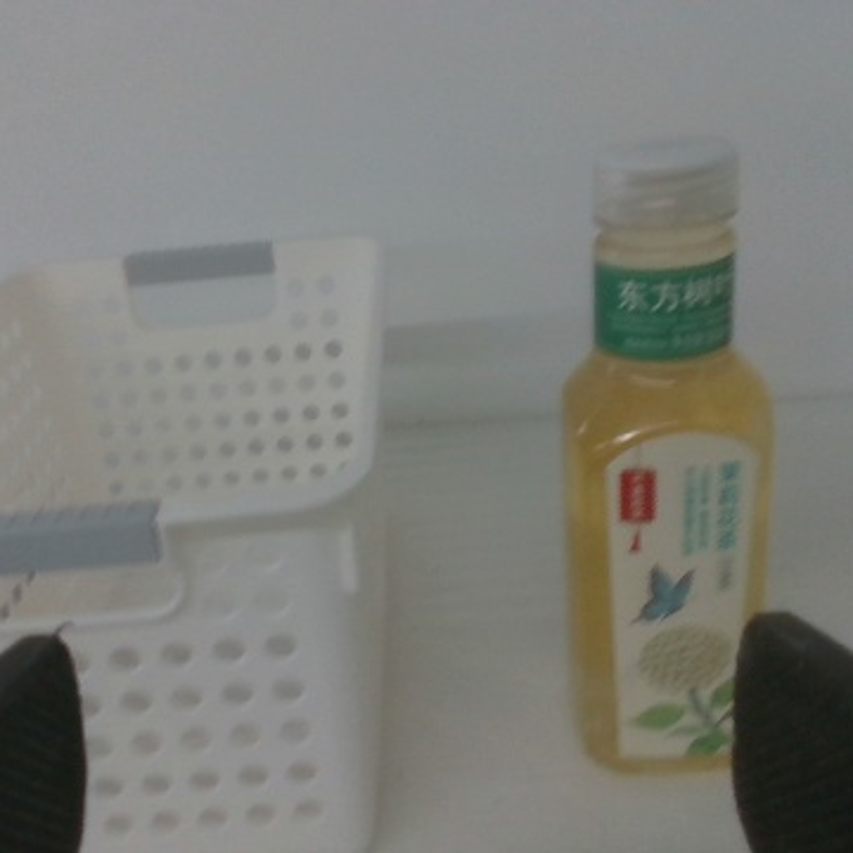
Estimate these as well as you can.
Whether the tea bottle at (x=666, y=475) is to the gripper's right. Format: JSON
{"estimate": true}

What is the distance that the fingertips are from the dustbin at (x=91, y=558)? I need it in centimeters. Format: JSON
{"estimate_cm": 17.2}

